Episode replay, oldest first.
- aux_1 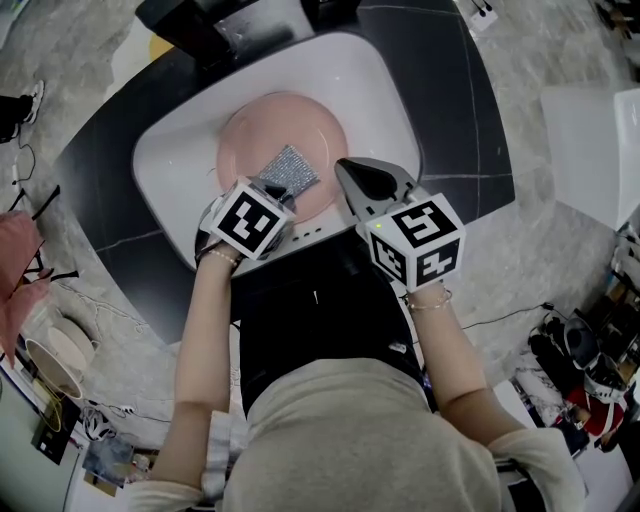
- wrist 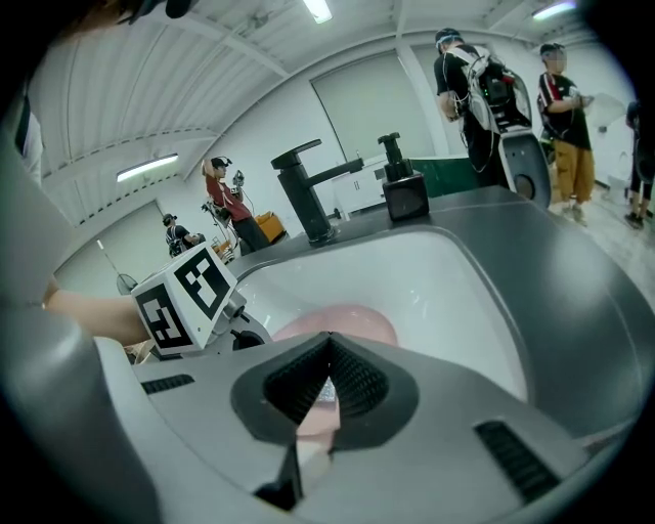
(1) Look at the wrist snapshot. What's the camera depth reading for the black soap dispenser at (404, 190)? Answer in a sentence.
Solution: Looking through the camera, the black soap dispenser at (404, 190) is about 0.7 feet away.
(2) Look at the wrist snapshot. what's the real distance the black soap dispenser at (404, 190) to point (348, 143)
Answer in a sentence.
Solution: The estimated distance from point (348, 143) to the black soap dispenser at (404, 190) is 9.3 feet.
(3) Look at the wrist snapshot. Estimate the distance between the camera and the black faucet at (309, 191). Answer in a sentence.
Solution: The camera sees the black faucet at (309, 191) at a depth of 0.9 feet.
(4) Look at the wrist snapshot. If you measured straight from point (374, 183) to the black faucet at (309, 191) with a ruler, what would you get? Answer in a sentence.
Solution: The 3D distance between point (374, 183) and the black faucet at (309, 191) comes to 7.2 feet.
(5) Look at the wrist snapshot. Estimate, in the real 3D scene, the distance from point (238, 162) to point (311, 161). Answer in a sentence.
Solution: Measured in 3D, the distance from point (238, 162) to point (311, 161) is 5.4 feet.
